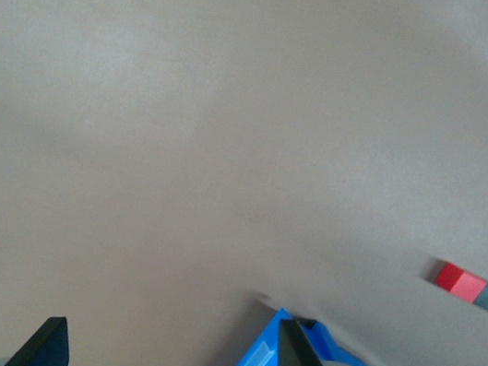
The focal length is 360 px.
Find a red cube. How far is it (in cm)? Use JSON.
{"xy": [460, 278], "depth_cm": 46.8}
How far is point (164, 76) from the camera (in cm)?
47.7
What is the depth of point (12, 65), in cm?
49.6
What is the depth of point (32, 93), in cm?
50.0
